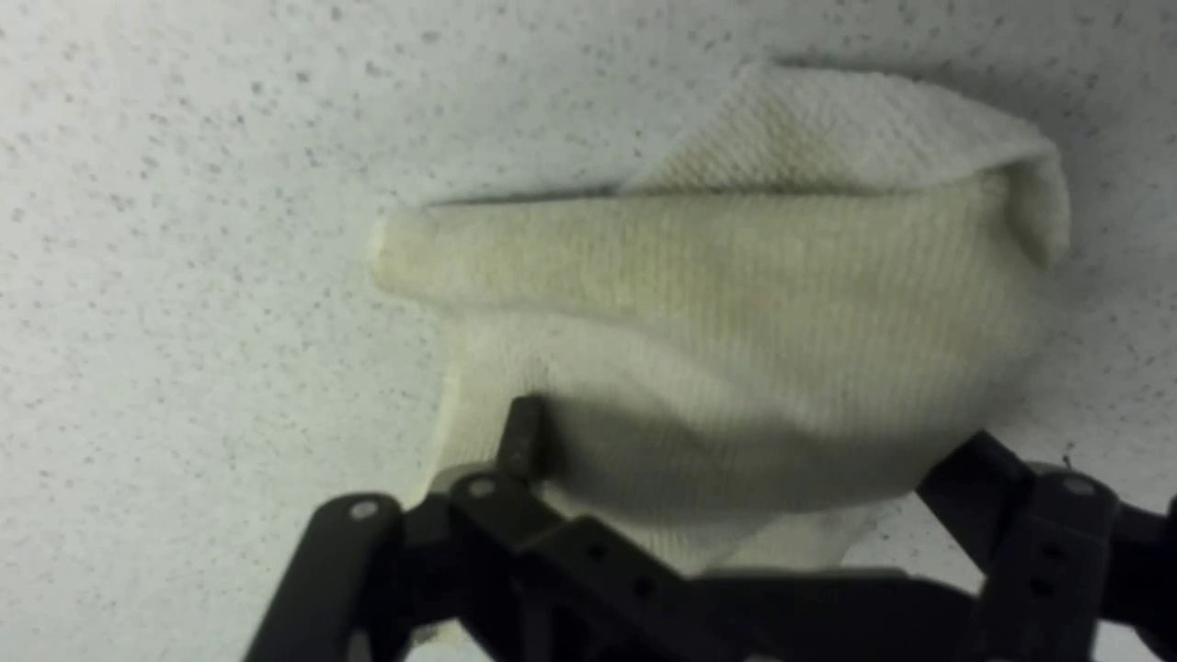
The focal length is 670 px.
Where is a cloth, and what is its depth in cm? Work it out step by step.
Position in the image: (766, 315)
Edges: (439, 462), (1066, 200)
Size in pixels = √((1066 - 439)² + (462 - 200)²) = 680 px
Actual size ≈ 14.6 cm
Depth = focal length × actual size / size in pixels = 670 × 14.6 / 680 = 14.4 cm
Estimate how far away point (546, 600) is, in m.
0.093
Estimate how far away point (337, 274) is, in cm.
15.7
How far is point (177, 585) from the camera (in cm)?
23.4
